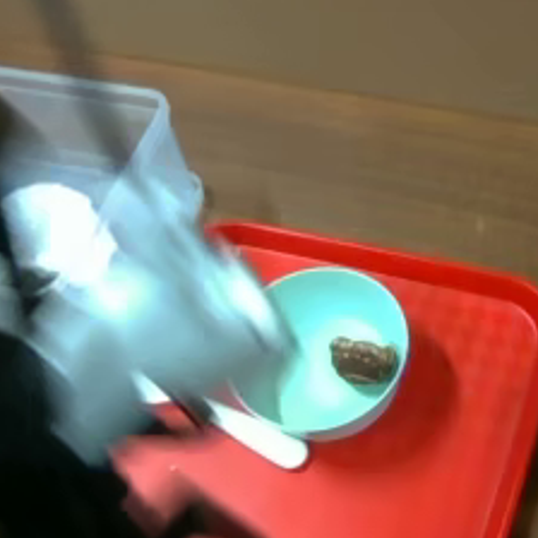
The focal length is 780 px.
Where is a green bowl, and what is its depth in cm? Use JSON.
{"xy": [308, 387], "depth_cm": 53.5}
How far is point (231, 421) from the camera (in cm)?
52.8
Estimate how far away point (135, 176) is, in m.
0.532
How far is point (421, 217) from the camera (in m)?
0.596
